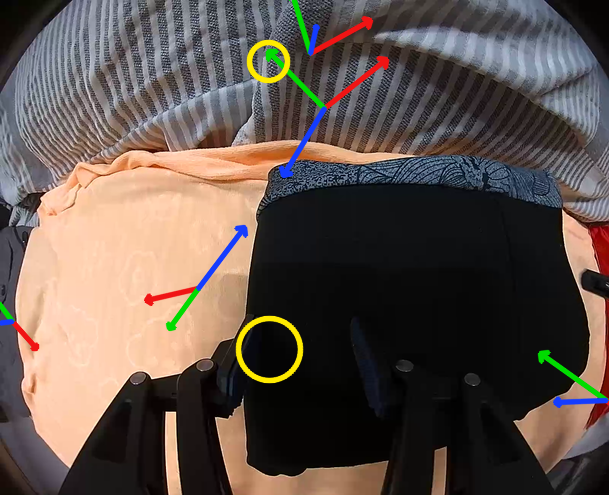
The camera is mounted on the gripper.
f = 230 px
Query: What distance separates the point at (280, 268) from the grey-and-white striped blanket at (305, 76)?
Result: It's about 13.1 cm.
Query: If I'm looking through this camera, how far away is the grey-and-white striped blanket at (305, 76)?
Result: I'd say 12.8 cm.
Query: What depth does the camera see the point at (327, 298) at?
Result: Close to 11.1 cm.
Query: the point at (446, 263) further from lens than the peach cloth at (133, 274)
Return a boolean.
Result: false
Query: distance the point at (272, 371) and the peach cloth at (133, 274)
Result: It's about 12.9 cm.
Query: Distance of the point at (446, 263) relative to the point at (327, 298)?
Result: They're about 6.3 cm apart.
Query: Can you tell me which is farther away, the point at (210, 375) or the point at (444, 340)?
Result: My answer is the point at (444, 340).
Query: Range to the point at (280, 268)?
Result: Around 12.0 cm.
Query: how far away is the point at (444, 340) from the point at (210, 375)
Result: About 10.3 cm, straight-line.
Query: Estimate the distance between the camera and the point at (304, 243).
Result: 12.0 cm.
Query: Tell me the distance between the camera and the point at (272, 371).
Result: Roughly 10.6 cm from the viewpoint.
